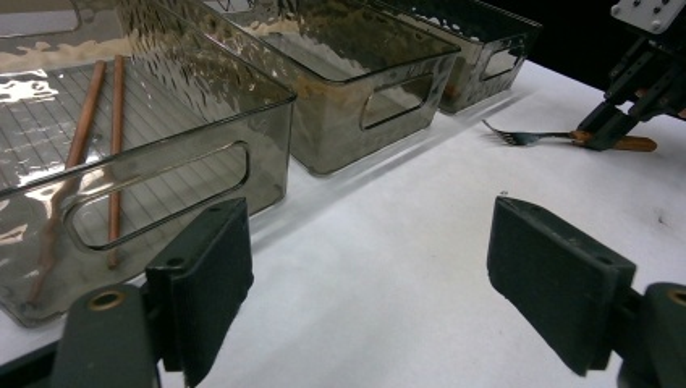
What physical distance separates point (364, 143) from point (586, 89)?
0.411 metres

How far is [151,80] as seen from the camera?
1.063 ft

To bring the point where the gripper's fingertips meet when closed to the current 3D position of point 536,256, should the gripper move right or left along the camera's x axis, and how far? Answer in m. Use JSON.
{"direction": "right", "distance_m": 0.034}

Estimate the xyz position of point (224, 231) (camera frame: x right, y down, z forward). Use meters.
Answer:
(-0.028, 0.009, 0.081)

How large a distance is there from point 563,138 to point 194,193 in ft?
1.181

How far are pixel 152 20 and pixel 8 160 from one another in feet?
0.486

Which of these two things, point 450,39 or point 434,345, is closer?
point 434,345

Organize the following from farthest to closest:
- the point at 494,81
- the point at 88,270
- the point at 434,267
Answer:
1. the point at 494,81
2. the point at 434,267
3. the point at 88,270

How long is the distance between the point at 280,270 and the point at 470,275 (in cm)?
11.5

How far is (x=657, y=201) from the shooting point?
31.1cm

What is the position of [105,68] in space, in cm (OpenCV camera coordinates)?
(-22.3, -11.8, 32.7)

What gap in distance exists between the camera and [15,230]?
0.409 ft

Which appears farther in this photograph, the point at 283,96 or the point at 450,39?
the point at 450,39

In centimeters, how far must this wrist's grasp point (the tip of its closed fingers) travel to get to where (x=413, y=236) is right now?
12.8

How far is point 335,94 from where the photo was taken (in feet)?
0.712

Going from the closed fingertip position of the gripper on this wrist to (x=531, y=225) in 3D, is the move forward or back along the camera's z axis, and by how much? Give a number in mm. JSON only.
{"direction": "back", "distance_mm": 34}

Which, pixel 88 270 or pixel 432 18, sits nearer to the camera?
pixel 88 270

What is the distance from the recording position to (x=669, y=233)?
278 millimetres

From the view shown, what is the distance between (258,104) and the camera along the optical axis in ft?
0.722

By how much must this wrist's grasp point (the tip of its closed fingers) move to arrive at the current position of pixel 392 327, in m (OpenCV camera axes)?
(0.016, 0.062, 0.070)

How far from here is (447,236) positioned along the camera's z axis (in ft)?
0.783

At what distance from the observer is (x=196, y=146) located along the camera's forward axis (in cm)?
15.8

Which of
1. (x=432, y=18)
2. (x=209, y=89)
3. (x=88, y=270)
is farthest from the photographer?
(x=432, y=18)

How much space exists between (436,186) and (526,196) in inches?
3.07

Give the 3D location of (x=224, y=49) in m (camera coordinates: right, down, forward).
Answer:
(-0.076, -0.093, 0.225)

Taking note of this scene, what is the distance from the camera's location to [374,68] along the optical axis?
14.73 inches

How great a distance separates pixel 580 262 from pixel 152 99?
32.9cm
